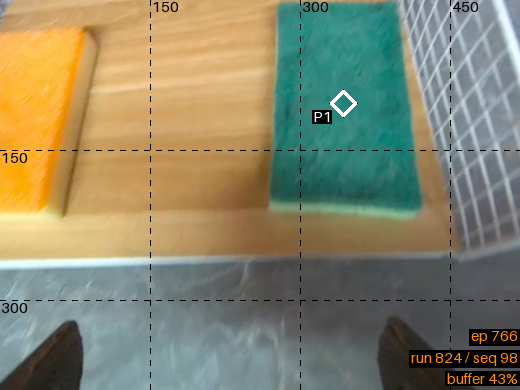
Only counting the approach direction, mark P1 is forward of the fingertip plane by 10.5 centimeters.
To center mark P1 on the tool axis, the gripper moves 6.2 centimeters to the right and 2.7 centimeters up.
